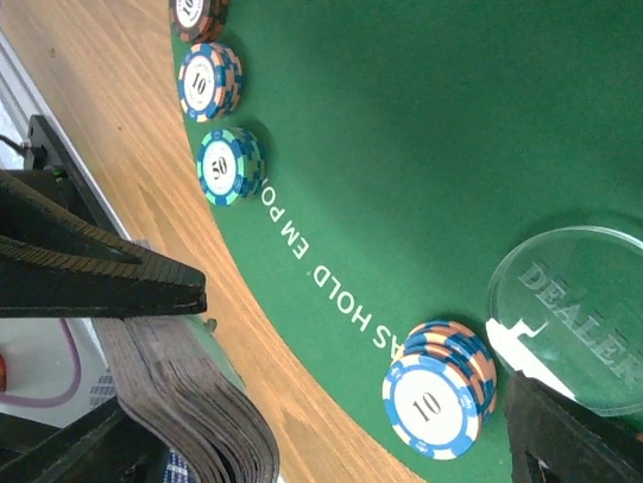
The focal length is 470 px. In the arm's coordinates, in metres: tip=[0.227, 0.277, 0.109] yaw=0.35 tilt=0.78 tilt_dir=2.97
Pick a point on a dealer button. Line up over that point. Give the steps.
Dealer button: at (592, 319)
Going straight down, the gripper lands at: (338, 405)
Error right in the picture ≈ 0.028 m
Error up in the picture ≈ 0.003 m
Picture right, in the arm's axes = (cos(yaw), sin(yaw)) = (cos(0.35), sin(0.35)) = (0.939, 0.343)
Picture up, in the arm's axes = (-sin(yaw), cos(yaw)) = (-0.343, 0.939)
Move = error right * picture right + error up * picture up = 0.028 * (0.939, 0.343) + 0.003 * (-0.343, 0.939) = (0.025, 0.012) m
New position = tip + move = (0.227, 0.277) + (0.025, 0.012) = (0.252, 0.289) m
Length of the move = sqrt(0.025^2 + 0.012^2) = 0.028 m
Lined up to begin with (within 0.02 m)? 0.028 >= 0.02, so no
